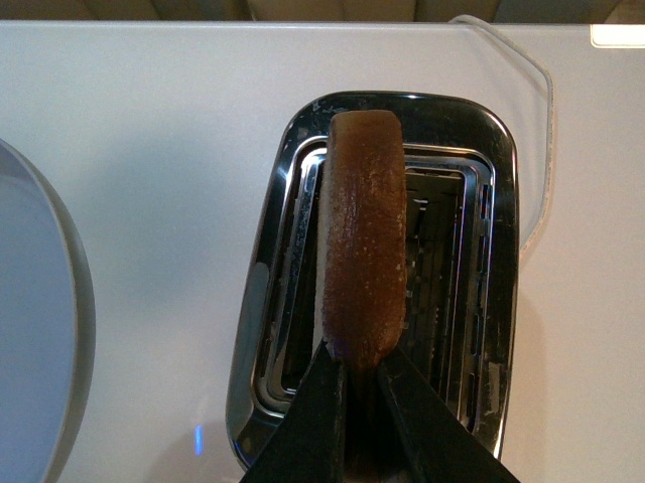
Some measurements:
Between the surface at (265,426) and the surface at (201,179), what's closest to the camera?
the surface at (265,426)

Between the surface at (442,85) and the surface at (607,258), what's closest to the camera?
the surface at (607,258)

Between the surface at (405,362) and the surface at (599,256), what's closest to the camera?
the surface at (405,362)

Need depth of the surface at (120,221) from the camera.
47.4 cm

